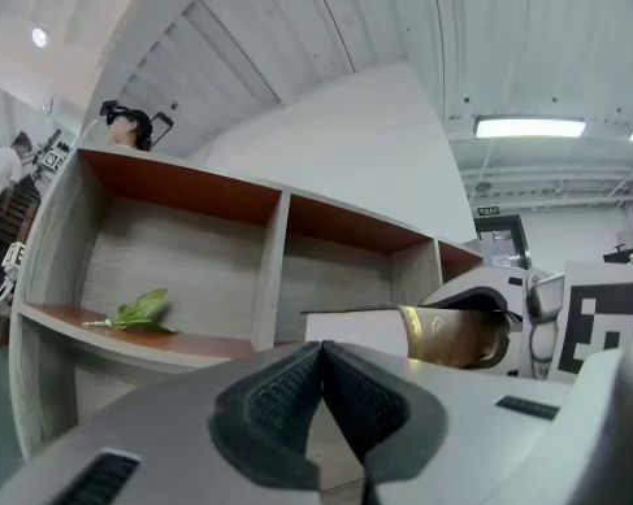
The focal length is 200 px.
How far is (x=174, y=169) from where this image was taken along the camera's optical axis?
198 millimetres

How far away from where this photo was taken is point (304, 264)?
0.372m

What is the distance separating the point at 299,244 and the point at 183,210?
0.220m

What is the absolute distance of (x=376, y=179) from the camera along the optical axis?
837mm

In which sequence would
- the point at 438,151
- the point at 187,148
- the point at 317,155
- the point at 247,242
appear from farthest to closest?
the point at 187,148
the point at 317,155
the point at 438,151
the point at 247,242

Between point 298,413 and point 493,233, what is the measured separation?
402.9cm

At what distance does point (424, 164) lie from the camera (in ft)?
2.469

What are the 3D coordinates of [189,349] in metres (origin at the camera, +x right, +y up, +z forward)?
(-0.132, -0.102, 0.172)

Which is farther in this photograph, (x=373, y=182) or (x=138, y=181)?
(x=373, y=182)

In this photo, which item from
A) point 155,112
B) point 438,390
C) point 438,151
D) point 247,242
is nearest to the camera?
point 438,390

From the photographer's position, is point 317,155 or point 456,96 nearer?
point 317,155

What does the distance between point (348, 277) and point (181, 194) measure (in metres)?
0.340

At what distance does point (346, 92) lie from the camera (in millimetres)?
1147

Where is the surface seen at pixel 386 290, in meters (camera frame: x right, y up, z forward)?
(0.163, -0.088, 0.438)

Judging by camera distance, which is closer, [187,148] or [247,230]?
[247,230]

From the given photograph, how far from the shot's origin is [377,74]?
108.7 centimetres

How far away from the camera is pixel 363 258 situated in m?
0.432

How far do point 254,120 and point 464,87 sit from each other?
1929 millimetres

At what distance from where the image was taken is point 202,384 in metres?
0.057

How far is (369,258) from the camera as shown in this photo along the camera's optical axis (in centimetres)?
44.0

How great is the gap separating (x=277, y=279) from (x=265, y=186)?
4.61 inches

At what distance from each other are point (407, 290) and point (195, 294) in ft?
1.324

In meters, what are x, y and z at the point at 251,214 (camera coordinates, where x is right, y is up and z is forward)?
(-0.106, 0.061, 0.307)
